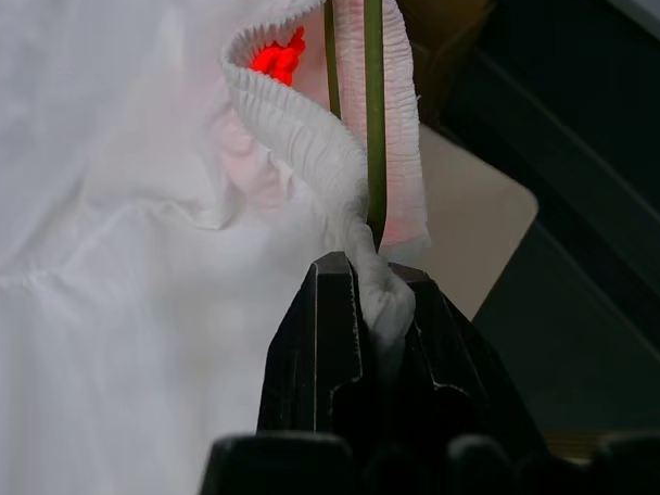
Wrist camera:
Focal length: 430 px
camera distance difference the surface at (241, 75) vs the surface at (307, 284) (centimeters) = 3.1
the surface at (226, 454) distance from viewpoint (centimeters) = 4.8
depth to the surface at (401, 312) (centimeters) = 6.5
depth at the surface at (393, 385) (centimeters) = 6.4
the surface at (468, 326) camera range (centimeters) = 6.7
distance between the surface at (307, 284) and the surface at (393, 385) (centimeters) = 2.2
